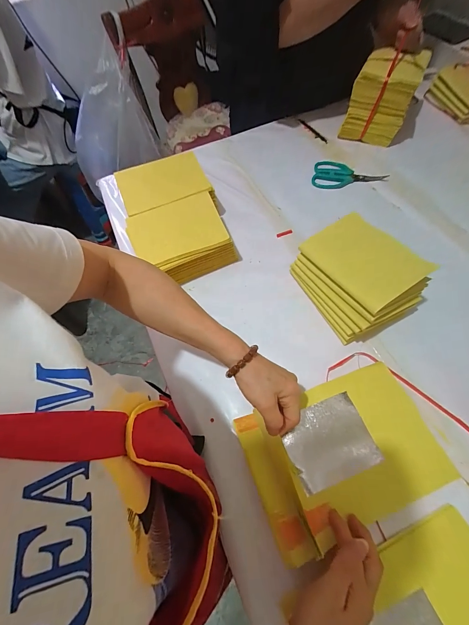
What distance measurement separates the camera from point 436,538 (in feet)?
1.057

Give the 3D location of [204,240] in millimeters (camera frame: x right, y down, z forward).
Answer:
(-53, -129, 506)

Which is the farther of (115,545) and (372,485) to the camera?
(372,485)

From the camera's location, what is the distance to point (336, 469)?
0.336m

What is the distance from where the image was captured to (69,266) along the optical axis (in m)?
0.256

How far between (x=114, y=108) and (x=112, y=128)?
92 millimetres

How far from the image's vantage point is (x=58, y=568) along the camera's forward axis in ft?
0.402

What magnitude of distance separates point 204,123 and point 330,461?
4.143 ft

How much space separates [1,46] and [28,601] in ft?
4.557

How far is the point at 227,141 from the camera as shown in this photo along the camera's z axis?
72.5cm

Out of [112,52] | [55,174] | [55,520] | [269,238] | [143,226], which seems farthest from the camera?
[55,174]

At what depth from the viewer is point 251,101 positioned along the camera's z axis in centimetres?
116.6

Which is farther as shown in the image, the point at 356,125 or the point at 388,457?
the point at 356,125

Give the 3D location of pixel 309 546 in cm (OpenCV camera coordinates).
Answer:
(7.6, 23.8, 28.6)

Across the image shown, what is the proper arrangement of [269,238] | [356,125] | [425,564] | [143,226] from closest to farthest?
[425,564] < [143,226] < [269,238] < [356,125]

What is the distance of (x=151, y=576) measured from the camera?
155 millimetres

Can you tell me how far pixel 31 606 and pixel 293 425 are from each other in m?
0.264

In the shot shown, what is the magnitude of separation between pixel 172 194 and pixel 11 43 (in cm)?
109.1

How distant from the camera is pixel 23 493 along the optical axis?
0.430ft

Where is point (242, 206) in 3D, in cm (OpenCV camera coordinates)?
(1.9, -23.8, 63.0)

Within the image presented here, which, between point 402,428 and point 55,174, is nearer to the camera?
point 402,428

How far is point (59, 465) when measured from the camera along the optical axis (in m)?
0.142

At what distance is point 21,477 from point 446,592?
42.3 centimetres
